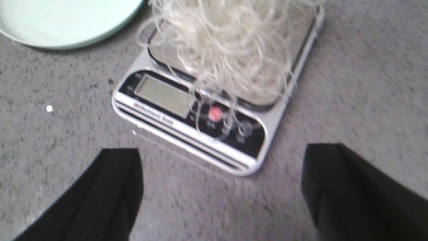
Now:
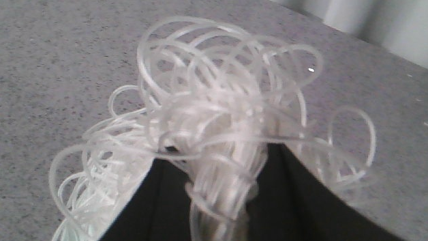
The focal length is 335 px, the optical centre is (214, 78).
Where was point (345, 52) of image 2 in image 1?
out of view
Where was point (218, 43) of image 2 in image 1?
out of view
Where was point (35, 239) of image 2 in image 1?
out of view
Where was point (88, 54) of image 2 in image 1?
out of view
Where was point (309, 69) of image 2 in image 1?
out of view
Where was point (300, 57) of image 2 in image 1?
out of view
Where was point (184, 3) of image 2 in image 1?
out of view
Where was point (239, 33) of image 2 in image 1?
out of view
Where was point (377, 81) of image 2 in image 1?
out of view
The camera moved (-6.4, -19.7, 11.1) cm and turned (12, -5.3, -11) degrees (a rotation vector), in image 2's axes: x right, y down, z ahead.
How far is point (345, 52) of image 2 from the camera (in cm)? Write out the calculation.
Same point in image 1: out of view, so can't triangulate
Depth by eye ≈ 49.1 cm
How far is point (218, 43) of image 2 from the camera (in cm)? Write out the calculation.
Same point in image 1: out of view, so can't triangulate
Depth by eye ≈ 49.8 cm
